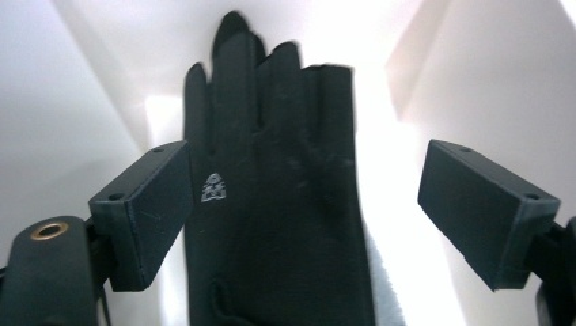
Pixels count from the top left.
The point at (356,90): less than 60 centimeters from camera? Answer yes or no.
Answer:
yes
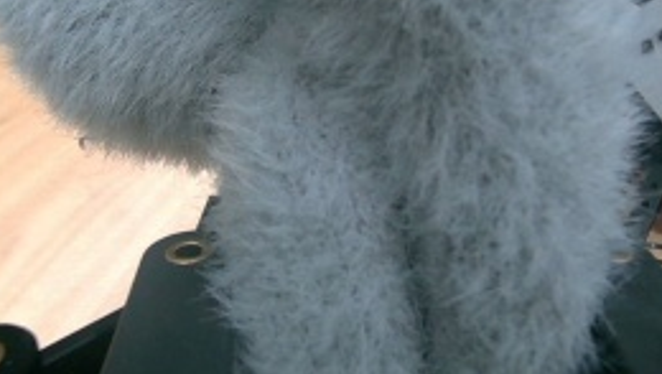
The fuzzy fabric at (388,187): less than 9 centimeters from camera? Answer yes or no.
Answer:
yes
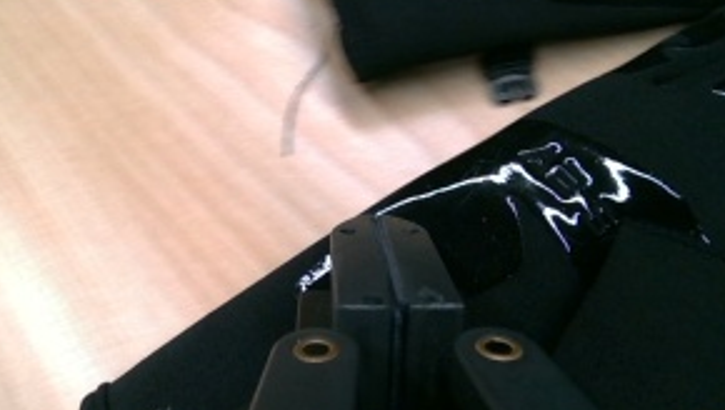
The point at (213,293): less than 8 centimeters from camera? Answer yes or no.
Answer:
no
